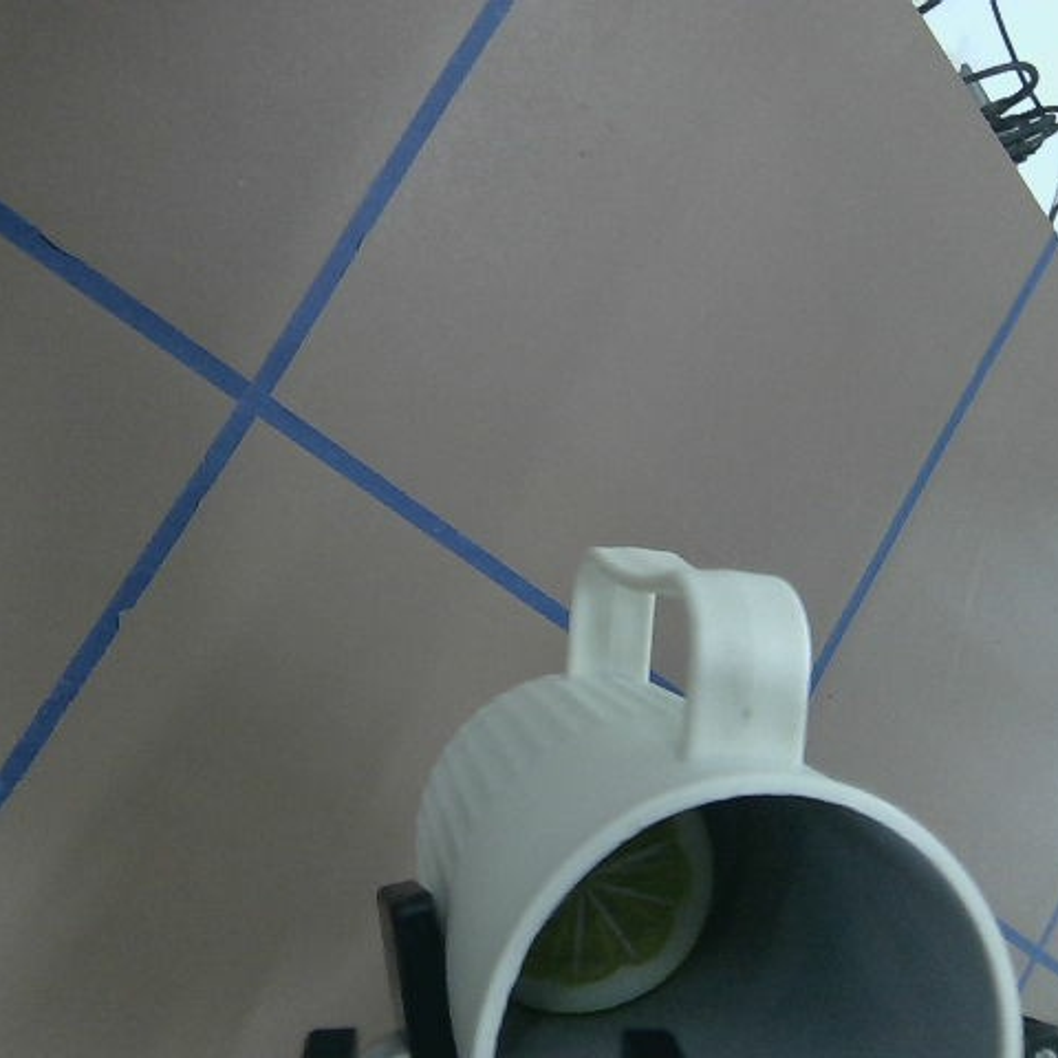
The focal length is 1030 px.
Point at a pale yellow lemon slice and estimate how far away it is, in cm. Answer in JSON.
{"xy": [616, 922], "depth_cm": 24.4}
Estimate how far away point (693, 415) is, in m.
0.546
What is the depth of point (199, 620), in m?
0.430
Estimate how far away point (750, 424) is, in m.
0.567
